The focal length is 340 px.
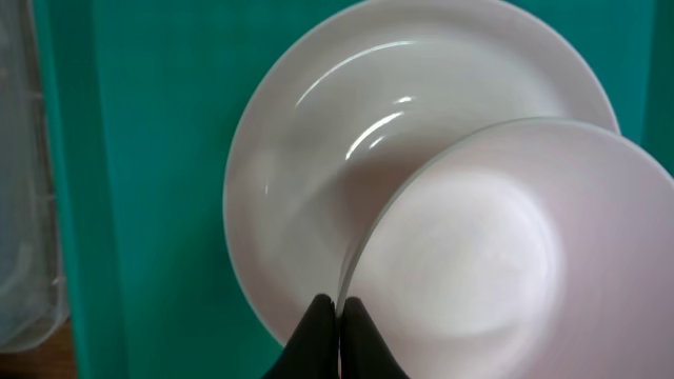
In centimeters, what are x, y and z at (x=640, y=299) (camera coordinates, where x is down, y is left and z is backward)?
(3.7, -10.3, -11.5)

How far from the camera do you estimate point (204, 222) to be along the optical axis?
17.1cm

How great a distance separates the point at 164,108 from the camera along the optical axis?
16.3cm

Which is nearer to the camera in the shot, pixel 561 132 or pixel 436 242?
pixel 561 132

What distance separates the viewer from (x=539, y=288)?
0.454 feet

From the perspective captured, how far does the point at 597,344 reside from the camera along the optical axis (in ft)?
0.399

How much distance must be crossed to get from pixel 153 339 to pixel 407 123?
170 millimetres

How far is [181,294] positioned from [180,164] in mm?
66

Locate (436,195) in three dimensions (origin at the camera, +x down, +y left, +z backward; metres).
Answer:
(0.002, -0.038, -0.131)

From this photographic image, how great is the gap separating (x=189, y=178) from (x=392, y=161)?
10.1cm

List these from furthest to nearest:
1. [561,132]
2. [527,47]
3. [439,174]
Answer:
[527,47]
[439,174]
[561,132]

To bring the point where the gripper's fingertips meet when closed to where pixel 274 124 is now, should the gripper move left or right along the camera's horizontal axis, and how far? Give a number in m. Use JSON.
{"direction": "left", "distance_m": 0.028}

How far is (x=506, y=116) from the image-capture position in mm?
172

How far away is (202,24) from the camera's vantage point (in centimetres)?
16.0

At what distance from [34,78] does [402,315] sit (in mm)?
191

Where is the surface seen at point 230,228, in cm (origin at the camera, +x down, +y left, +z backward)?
(1.7, 4.7, -15.0)

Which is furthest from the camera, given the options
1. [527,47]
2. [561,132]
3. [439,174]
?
[527,47]

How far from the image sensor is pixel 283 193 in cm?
16.7

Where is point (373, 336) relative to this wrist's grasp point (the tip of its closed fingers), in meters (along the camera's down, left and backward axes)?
(-0.004, -0.008, 0.026)

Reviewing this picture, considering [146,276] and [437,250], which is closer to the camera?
[437,250]

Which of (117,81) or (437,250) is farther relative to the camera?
(117,81)

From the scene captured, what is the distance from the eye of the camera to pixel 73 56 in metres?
0.150

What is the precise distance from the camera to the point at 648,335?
0.113 meters

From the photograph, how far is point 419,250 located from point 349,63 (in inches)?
3.56

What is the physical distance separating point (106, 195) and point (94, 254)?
0.028 m

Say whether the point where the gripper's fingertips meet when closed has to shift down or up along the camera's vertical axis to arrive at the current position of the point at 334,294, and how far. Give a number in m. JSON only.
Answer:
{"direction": "down", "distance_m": 0.020}

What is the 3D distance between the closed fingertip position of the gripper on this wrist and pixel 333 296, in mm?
84
